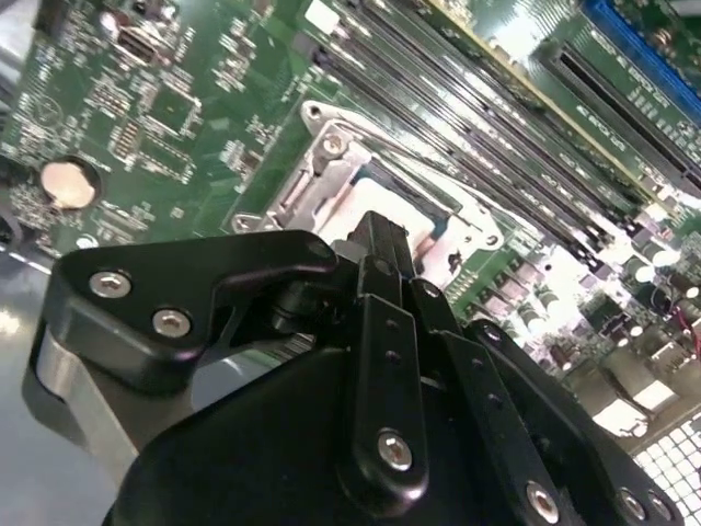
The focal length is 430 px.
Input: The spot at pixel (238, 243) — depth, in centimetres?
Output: Roughly 9.8cm
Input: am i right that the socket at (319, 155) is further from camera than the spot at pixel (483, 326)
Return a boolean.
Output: True
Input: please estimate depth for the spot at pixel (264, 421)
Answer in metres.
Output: Roughly 0.066m
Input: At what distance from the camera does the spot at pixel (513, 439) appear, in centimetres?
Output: Roughly 7.6cm
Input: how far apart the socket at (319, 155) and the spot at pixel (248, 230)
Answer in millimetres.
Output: Roughly 47mm
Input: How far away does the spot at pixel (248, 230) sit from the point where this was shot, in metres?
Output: Roughly 0.190m
